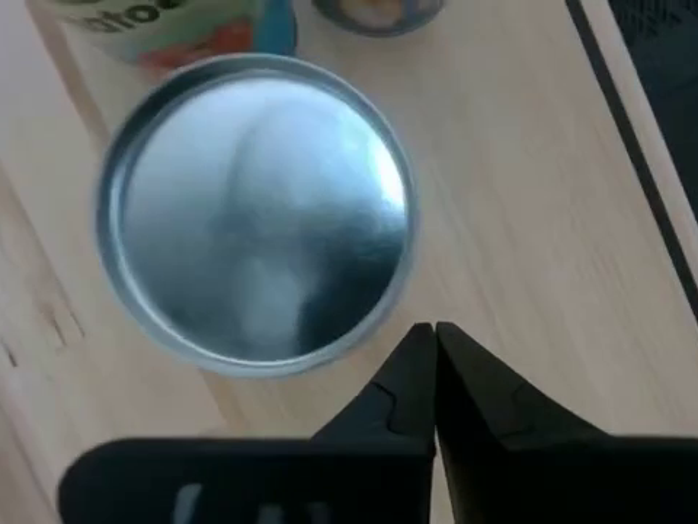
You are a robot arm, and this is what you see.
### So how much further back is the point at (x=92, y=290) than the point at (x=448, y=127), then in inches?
1.9in

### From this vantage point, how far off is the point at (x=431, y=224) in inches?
7.8in

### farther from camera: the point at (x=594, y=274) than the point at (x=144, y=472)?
yes

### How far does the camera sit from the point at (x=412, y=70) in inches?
7.8in

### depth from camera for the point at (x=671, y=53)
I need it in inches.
19.9in

